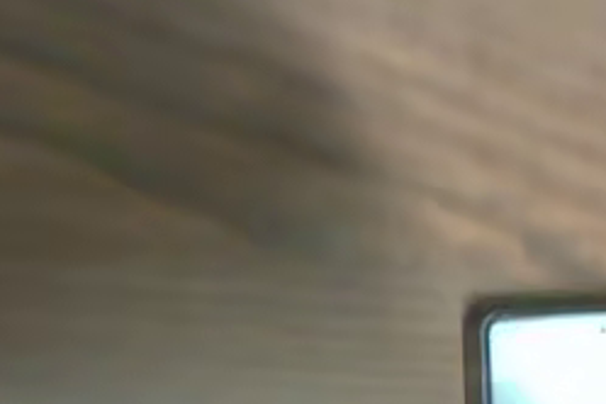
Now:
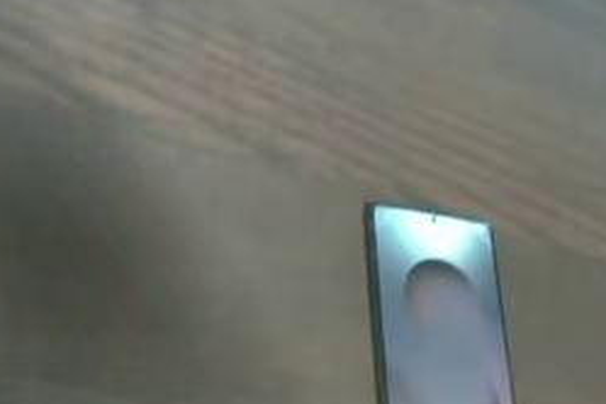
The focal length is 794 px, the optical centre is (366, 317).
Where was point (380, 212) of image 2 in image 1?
[505, 333]
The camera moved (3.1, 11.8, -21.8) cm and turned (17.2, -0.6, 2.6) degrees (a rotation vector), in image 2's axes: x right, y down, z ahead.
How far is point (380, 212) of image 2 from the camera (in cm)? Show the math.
Match in image 1: (505, 333)
Lens distortion: small
Without the rotation = (505, 333) rotated by (-17.2, 0.6, -2.6) degrees = (527, 574)
Shift in y = 574 - 212 = 362 px
Pixels from centre = 574 - 317 = 257 px
Depth = (focal length * move down - pixels from centre * move ahead) / shift = (794 * 11.8 - 257 * (-21.8)) / 362 = (9369.2 - (-5602.6)) / 362 = 14971.8 / 362 = 41.4 cm
